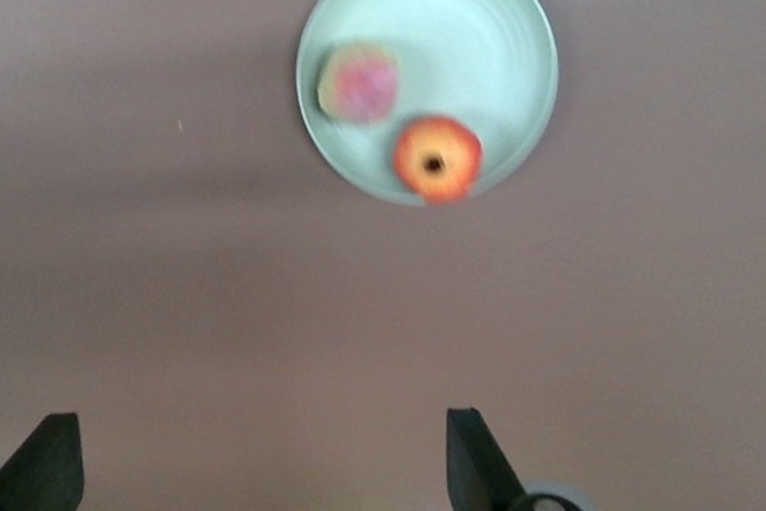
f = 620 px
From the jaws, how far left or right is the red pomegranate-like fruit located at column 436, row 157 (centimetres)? right 13.1 centimetres
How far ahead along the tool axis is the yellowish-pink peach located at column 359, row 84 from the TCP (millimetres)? around 397 millimetres
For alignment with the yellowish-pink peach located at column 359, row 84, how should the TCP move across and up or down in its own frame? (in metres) right 0.062 metres, up 0.112 metres
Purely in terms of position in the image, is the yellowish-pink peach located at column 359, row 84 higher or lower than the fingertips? higher
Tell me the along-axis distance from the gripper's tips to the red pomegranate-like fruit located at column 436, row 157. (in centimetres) around 39.5 centimetres
